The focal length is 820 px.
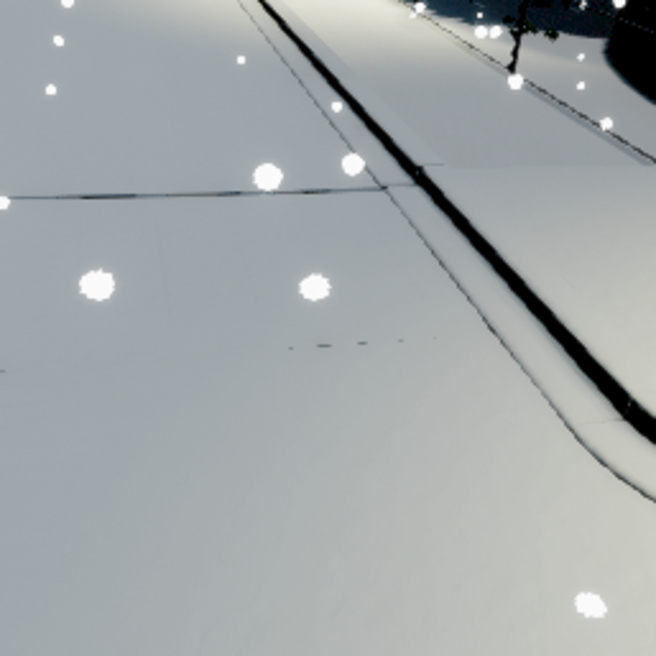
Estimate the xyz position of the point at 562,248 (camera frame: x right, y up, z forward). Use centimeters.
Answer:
(216, 73, 739)

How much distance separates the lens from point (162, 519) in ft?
15.0

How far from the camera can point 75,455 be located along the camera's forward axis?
196 inches

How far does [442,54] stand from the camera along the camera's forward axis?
582 inches

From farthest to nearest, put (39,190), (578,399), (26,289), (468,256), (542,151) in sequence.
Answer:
(542,151), (39,190), (468,256), (26,289), (578,399)

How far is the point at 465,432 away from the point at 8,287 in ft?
12.6

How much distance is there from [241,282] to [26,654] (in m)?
3.75

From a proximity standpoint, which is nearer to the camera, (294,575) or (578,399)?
(294,575)

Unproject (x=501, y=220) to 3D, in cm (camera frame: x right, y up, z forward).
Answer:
(168, 104, 778)

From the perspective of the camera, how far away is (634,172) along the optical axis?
9.36 meters

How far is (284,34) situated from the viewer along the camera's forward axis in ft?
49.9

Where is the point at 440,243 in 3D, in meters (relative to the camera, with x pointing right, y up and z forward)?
(1.09, 0.81, 7.75)

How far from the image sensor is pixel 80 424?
5.22 m

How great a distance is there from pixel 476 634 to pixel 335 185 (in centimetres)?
597

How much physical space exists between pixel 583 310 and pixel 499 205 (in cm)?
217

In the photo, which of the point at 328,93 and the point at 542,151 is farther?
the point at 328,93

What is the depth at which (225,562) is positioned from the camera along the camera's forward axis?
4326mm

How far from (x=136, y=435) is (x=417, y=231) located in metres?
3.91

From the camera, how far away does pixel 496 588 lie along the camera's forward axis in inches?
169

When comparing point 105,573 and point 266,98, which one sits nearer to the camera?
point 105,573

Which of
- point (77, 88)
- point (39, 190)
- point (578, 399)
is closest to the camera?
point (578, 399)

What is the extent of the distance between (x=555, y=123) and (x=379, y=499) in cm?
826

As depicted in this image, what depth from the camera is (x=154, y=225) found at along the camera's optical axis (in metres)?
7.84
